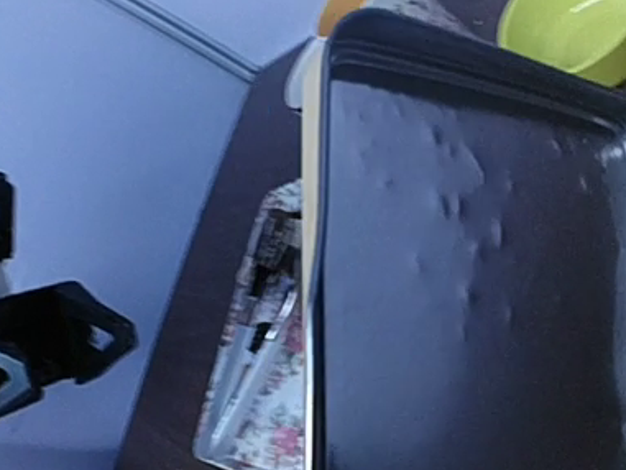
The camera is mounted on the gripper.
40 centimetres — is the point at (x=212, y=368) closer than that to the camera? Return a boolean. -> false
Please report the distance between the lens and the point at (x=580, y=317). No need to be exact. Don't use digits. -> thirteen centimetres
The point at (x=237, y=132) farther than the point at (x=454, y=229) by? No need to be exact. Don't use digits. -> seventy-four centimetres
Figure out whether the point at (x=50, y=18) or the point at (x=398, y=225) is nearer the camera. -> the point at (x=398, y=225)
